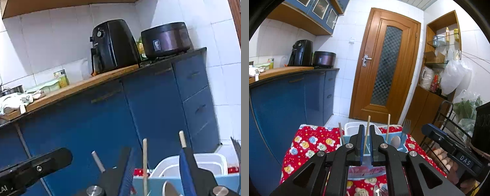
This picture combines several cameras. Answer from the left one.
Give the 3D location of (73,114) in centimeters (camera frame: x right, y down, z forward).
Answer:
(-17.0, 5.8, 71.7)

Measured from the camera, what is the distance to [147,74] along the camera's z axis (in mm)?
962

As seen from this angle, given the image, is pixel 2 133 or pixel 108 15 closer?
pixel 2 133

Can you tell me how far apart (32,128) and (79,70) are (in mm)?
721

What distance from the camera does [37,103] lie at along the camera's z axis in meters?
0.61

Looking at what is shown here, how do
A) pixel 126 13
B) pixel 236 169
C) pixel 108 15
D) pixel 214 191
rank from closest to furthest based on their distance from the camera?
1. pixel 214 191
2. pixel 236 169
3. pixel 108 15
4. pixel 126 13

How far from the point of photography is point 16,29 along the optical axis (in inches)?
40.92

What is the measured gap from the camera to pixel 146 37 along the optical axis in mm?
1274

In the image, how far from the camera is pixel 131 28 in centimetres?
160.2

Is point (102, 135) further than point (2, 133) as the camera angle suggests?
Yes

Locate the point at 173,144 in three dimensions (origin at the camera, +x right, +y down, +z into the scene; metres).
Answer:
(0.289, 0.259, 1.068)

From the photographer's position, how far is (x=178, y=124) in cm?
110.7

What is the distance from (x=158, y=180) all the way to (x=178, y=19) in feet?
4.58

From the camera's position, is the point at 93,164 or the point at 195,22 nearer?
the point at 93,164

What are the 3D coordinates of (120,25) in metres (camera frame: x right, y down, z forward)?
(-0.007, -0.405, 1.094)

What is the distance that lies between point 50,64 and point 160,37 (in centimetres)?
69.6

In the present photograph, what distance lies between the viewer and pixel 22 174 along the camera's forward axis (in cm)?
13.2

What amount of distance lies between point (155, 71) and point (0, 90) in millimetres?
799

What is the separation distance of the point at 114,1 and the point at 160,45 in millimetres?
563

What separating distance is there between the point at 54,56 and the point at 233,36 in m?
1.15

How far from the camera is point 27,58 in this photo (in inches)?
42.64

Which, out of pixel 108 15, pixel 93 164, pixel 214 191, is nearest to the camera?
pixel 214 191

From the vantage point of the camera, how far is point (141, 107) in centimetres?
92.9
